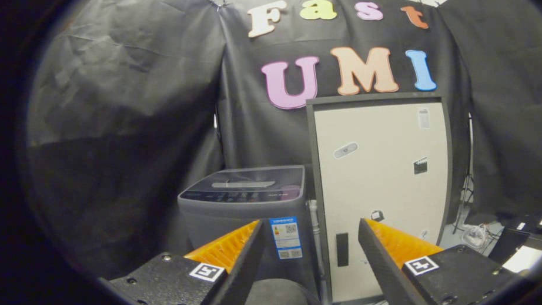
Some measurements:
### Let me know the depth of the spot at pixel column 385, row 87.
approximately 77.3 cm

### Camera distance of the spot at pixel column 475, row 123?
approximately 58.1 cm

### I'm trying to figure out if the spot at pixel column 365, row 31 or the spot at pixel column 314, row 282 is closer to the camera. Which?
the spot at pixel column 314, row 282

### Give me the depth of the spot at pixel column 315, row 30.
approximately 82.5 cm

